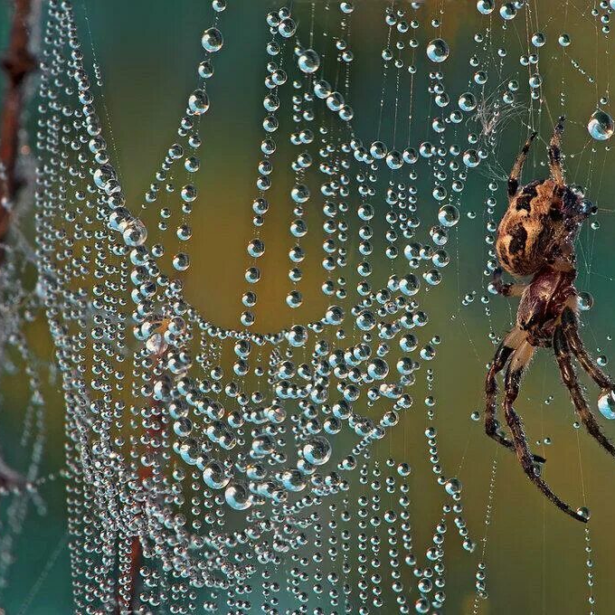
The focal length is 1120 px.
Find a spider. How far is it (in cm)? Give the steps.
Position in the image: (545, 308)
Edges: (534, 133), (564, 511)
Span in the image = √((564 − 534)² + (511 − 133)²) = 379 px
Actual span ≈ 2.1 cm
Depth = focal length × actual span ÷ span in the image = 1120 × 2.1 ÷ 379 = 6.2 cm
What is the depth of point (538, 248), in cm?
6.0
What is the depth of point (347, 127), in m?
0.079
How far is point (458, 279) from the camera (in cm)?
8.5
